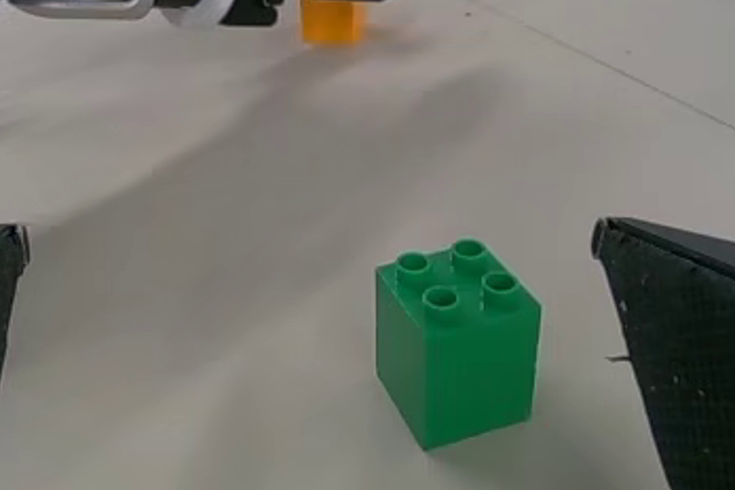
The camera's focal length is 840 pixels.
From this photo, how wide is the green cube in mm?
42 millimetres
